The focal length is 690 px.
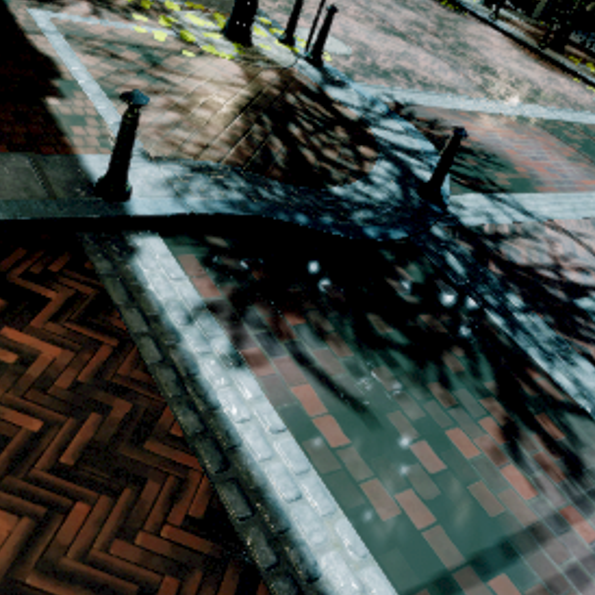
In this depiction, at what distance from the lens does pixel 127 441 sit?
3881mm

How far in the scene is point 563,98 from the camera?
1452cm

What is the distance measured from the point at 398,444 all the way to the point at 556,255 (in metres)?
4.15

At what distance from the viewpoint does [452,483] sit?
14.4 ft

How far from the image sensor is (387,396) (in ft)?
15.8

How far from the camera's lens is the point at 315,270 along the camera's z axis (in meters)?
5.77

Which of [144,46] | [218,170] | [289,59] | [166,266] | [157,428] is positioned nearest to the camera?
[157,428]

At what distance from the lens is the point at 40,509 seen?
3441mm

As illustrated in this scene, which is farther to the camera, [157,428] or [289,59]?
[289,59]

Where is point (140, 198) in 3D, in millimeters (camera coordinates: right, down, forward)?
(-1212, -808, 5483)

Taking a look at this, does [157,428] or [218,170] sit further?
[218,170]

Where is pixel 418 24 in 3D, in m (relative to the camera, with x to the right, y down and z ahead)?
(2.87, -6.51, 15.62)

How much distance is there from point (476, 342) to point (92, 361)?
3.05 metres

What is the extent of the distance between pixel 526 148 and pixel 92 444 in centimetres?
877

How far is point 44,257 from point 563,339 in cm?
437

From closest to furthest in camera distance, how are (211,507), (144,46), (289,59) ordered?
(211,507)
(144,46)
(289,59)

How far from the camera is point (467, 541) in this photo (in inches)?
160

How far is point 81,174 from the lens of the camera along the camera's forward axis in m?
5.50

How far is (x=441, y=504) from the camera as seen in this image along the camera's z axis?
13.8ft

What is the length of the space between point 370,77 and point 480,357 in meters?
6.66

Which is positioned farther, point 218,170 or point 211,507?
point 218,170

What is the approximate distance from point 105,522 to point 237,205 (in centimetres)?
305

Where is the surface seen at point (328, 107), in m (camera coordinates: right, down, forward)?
(0.43, -2.55, 8.93)
